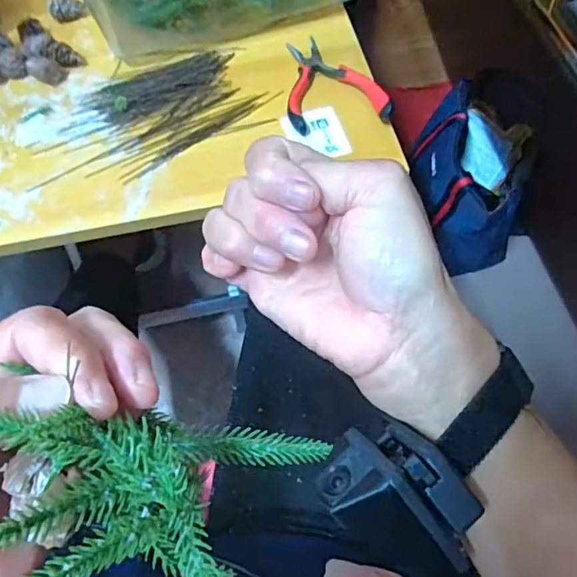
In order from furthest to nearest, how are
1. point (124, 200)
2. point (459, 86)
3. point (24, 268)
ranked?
point (459, 86), point (24, 268), point (124, 200)

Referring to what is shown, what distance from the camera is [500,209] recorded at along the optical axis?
0.757 m

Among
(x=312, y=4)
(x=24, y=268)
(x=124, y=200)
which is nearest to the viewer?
(x=124, y=200)

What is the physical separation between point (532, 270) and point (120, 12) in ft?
2.533

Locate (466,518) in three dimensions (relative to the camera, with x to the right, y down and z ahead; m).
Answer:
(0.066, 0.085, 0.192)

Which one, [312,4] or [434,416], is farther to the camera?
[312,4]

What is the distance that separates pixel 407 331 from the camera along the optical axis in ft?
0.663

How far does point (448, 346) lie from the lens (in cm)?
20.2

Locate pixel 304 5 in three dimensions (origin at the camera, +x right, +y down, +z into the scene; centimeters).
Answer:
(1.7, -29.6, 54.5)

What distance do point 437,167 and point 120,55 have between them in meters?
0.504

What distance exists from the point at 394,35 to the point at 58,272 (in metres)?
0.761

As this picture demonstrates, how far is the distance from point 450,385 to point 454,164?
2.120ft

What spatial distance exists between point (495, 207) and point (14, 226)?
0.614 m

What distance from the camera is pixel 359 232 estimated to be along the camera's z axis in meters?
0.198

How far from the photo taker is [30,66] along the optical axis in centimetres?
50.9

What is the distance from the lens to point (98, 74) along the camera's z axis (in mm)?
515

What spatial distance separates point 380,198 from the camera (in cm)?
19.5

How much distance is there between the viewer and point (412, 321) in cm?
20.0

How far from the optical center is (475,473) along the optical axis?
0.211 m

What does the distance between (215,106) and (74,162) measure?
138mm

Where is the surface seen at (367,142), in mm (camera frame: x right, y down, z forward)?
(69, -127, 453)

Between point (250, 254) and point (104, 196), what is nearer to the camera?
point (250, 254)

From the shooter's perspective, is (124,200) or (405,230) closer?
(405,230)
